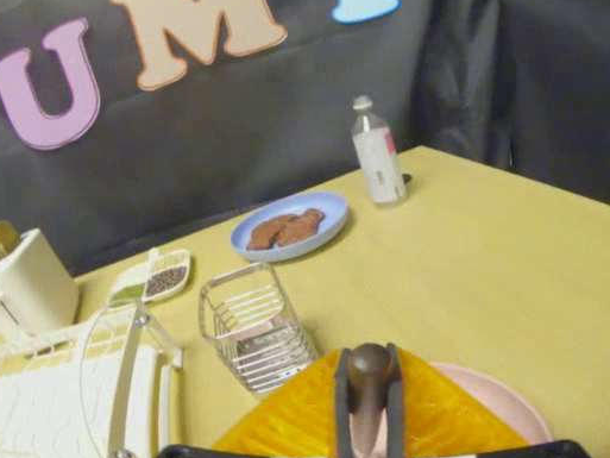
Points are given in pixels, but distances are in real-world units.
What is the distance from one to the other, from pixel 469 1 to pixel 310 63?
45.4 cm

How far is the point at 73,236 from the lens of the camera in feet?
2.96

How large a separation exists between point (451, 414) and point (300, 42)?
0.91 meters

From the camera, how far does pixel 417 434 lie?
0.08m

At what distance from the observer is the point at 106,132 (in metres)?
0.82

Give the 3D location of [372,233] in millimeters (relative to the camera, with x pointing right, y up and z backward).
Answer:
(93, -8, -534)

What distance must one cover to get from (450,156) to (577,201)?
1.088 ft

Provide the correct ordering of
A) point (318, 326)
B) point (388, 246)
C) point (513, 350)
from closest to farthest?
1. point (513, 350)
2. point (318, 326)
3. point (388, 246)

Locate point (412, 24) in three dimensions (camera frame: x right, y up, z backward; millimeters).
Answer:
(235, 555, -776)

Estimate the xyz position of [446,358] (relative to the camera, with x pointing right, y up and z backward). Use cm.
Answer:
(11.2, -12.6, -29.2)

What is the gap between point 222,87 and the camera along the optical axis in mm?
829

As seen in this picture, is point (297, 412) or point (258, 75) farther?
point (258, 75)

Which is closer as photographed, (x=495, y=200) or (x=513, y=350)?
(x=513, y=350)

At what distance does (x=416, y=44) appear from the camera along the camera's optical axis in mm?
787

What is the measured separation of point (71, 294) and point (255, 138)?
1.846 ft

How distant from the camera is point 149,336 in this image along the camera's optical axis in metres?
0.44

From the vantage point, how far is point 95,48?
724 millimetres

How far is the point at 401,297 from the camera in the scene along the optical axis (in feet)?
1.27

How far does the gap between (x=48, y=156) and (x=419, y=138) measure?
929 mm

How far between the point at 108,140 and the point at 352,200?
1.998ft

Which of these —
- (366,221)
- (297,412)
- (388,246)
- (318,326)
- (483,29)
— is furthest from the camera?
(483,29)

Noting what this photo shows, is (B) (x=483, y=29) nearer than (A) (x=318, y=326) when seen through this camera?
No

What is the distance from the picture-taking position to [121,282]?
63.4 centimetres
